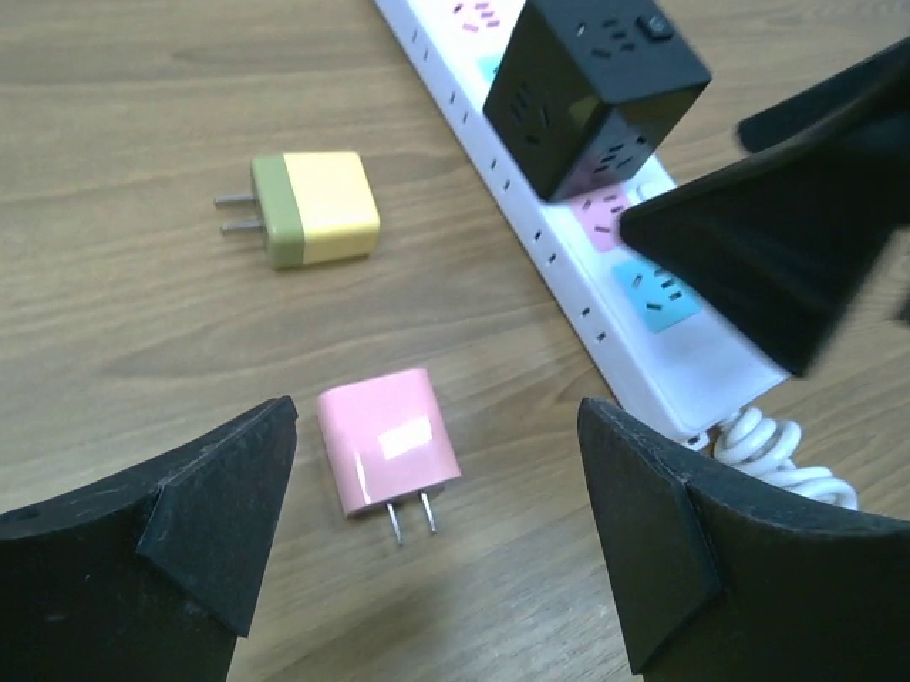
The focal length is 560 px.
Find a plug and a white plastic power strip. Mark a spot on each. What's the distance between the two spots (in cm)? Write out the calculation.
Plug: pixel (317, 212), depth ~ 21.6 cm
White plastic power strip: pixel (680, 370), depth ~ 23.0 cm
Offset across the image ~ 15.9 cm
Depth offset = 23.0 - 21.6 = 1.4 cm
Total distance = sqrt(offset across the image**2 + depth offset**2) = sqrt(15.9**2 + 1.4**2) = 16.0 cm
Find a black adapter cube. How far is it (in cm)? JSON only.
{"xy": [599, 77], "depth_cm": 19.6}
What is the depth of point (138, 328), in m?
0.207
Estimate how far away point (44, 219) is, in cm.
21.3
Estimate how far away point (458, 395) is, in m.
0.231
